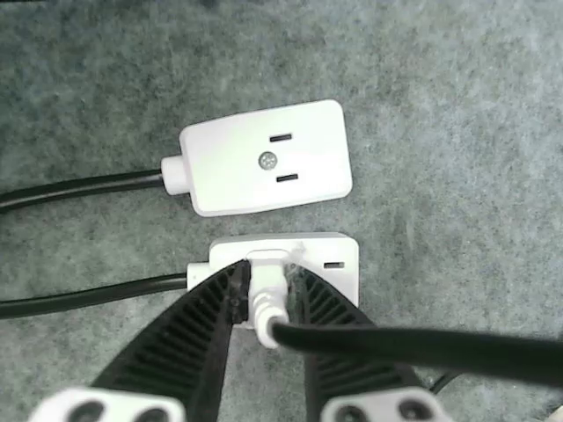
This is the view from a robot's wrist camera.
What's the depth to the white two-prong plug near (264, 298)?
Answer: 11.4 centimetres
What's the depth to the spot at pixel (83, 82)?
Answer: 13.8 centimetres
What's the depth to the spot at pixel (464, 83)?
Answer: 15.5 centimetres
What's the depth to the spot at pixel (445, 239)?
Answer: 16.2 centimetres
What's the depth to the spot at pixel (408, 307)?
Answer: 16.4 centimetres
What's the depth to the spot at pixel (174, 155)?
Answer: 14.5 centimetres
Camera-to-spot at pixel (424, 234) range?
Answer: 16.0 centimetres
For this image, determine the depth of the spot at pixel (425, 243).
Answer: 16.1 centimetres
